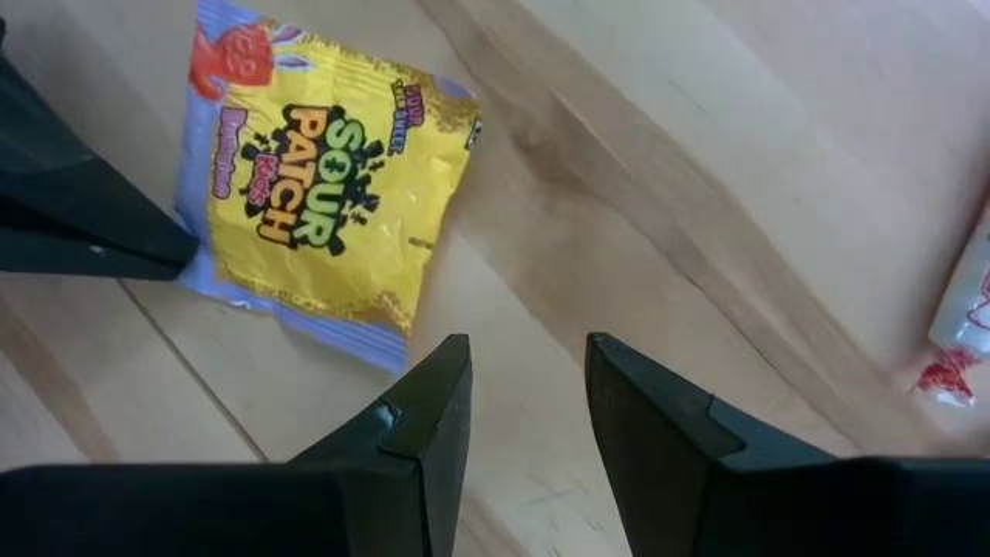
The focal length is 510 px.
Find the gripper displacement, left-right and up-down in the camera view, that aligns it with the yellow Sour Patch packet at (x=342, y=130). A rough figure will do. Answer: 51 mm left / 45 mm up
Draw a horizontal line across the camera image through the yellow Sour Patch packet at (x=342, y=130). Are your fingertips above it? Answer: no
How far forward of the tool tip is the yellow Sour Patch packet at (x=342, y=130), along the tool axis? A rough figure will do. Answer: 43 mm
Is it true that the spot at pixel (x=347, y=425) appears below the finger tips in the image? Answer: yes
